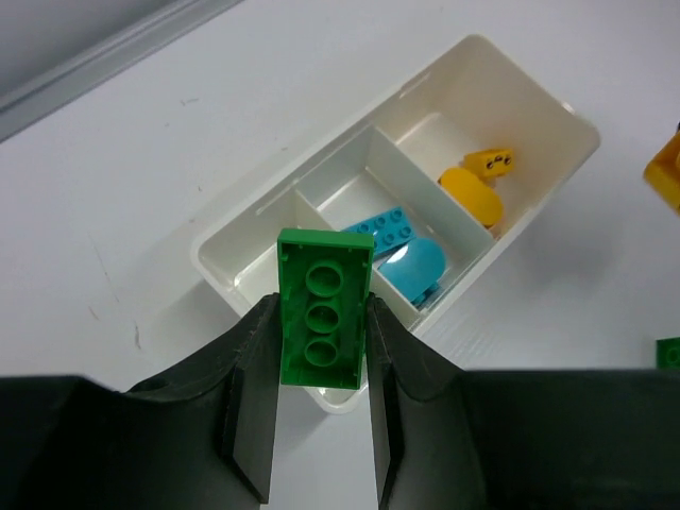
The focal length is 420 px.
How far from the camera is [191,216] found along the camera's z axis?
36.0cm

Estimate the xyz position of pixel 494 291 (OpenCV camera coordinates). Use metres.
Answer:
(0.135, 0.033, 0.373)

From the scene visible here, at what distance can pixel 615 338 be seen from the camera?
0.374m

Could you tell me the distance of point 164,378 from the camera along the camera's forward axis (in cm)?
7.9

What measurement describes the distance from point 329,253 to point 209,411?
78mm

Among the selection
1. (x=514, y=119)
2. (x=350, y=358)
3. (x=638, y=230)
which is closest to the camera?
(x=350, y=358)

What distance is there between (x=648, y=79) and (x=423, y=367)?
0.567 m

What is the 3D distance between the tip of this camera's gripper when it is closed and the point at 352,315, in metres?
0.010

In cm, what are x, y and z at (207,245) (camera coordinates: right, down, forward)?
(-8.7, -0.6, 26.5)

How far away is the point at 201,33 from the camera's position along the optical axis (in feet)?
1.379

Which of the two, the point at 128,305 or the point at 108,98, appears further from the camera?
the point at 108,98

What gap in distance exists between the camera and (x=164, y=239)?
351mm

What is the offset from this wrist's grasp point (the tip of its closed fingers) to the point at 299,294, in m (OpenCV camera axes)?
(-0.009, -0.004, 0.000)

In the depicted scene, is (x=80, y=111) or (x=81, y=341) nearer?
(x=81, y=341)

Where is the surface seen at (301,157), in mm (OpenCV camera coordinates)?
(-30, -68, 288)

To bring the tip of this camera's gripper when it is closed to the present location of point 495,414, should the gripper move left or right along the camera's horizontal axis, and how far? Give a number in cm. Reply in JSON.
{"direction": "right", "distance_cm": 1.9}

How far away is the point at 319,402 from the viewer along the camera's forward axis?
24.0cm

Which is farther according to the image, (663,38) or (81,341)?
(663,38)

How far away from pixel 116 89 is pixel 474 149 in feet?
1.147

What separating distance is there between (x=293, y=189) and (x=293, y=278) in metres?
0.170

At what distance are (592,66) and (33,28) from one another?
56.8 centimetres

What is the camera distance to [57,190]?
1.157 feet

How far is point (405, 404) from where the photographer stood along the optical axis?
0.062 meters

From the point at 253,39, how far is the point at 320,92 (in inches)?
3.63

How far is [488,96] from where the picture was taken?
14.69 inches

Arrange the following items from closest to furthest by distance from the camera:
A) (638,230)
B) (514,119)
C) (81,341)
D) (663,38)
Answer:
(81,341)
(514,119)
(638,230)
(663,38)

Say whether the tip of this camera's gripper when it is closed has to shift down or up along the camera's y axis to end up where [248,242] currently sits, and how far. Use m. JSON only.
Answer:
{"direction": "up", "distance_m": 0.028}
